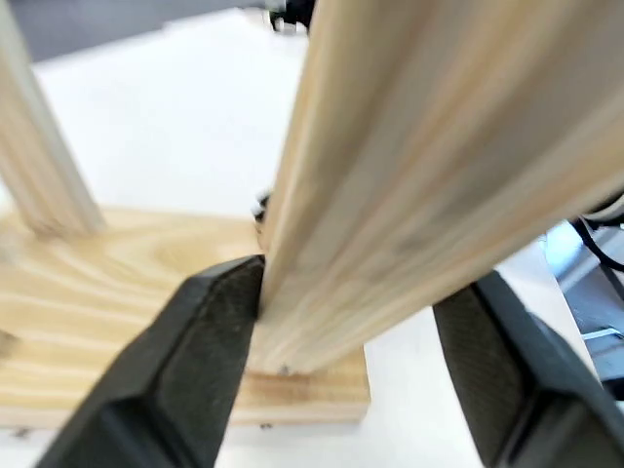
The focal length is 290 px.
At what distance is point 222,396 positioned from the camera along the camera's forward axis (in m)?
0.067

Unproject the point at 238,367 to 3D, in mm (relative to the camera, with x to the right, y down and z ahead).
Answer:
(-23, 30, 75)

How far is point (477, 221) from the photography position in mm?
53

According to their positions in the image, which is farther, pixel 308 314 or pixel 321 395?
pixel 321 395

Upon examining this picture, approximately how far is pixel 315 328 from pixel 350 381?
8.4 cm

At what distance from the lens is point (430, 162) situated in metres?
0.046

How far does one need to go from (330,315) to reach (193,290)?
0.036 m

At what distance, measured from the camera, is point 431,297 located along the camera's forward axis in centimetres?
7.2

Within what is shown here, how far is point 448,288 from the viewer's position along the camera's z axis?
69mm

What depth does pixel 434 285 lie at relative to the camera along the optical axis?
0.068 m

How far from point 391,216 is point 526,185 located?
0.070 feet

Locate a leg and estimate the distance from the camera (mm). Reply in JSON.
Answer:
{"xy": [409, 175], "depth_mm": 48}

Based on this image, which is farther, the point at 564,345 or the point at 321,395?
the point at 321,395

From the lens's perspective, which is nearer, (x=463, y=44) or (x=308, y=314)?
(x=463, y=44)

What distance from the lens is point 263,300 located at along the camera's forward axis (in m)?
0.085

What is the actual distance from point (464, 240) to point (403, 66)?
33 mm

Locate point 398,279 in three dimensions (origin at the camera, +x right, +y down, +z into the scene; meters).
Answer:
(0.016, 0.007, 0.066)

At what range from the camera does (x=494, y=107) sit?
0.129 ft
